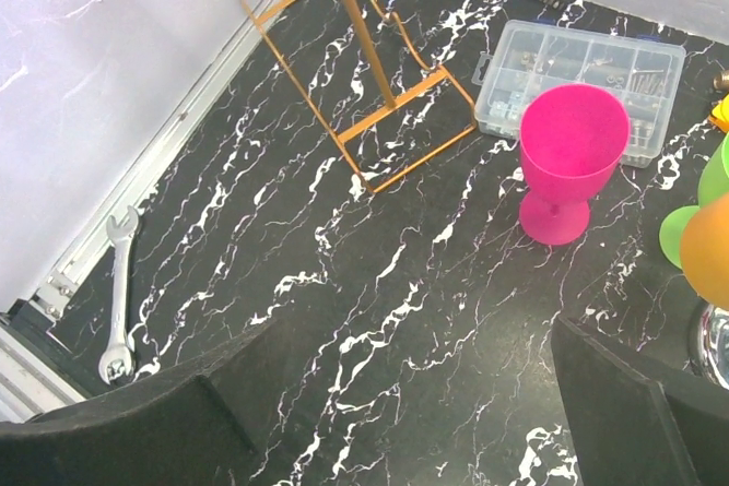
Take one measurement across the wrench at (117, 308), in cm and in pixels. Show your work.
Physical size ≈ 19.8 cm
Edges: (115, 378), (121, 222)
Apparent size = √((121 − 115)² + (378 − 222)²) = 156 px
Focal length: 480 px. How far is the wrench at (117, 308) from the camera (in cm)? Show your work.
Distance from the camera = focal length × physical size ÷ apparent size = 480 × 19.8 ÷ 156 = 60.9 cm
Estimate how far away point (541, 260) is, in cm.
50.9
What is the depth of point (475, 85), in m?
0.587
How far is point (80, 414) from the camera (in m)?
0.074
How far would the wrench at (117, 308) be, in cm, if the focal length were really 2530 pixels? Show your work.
Distance from the camera = focal length × physical size ÷ apparent size = 2530 × 19.8 ÷ 156 = 321.1 cm
